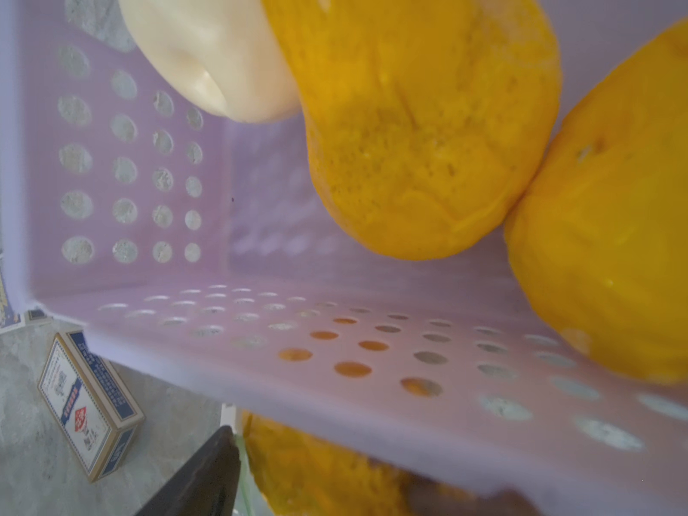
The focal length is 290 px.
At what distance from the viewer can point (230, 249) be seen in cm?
16.2

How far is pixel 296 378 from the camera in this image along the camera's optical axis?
0.06 meters

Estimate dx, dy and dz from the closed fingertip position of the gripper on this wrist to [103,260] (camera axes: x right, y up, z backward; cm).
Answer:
(-9.2, 5.4, -1.7)

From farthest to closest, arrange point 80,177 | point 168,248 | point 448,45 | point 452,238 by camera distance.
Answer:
point 168,248 → point 80,177 → point 452,238 → point 448,45

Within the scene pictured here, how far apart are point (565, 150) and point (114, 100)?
0.15m

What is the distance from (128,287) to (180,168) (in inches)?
2.15

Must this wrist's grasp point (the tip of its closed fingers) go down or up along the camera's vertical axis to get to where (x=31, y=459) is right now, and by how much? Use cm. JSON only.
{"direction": "down", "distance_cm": 13.5}

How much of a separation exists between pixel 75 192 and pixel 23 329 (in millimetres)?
290

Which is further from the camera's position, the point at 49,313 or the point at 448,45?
the point at 49,313

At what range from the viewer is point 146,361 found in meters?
0.07

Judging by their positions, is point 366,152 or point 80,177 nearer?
point 366,152

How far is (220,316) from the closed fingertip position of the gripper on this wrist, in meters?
0.06

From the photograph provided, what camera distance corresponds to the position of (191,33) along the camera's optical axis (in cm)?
8.4

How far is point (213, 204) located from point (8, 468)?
41.2 cm

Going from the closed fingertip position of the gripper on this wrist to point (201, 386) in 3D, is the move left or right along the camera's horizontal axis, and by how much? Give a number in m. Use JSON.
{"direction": "left", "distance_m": 0.033}

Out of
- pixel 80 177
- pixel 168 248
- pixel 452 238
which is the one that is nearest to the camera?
pixel 452 238

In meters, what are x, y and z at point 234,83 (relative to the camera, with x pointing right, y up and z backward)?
(-0.033, 0.049, -0.091)

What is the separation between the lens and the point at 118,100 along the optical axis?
113 mm

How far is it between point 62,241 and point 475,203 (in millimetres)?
131

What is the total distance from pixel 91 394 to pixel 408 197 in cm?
25.6

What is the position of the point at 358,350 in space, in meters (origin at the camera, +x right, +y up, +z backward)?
(0.004, -0.023, -0.075)

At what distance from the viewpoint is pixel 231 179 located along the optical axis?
0.527ft

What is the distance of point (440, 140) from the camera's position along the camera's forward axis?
6.1 cm

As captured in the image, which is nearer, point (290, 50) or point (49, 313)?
point (290, 50)

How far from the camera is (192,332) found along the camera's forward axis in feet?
0.26

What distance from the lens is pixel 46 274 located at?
0.314ft

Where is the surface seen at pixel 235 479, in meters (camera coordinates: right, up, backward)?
(-0.033, -0.064, -0.086)
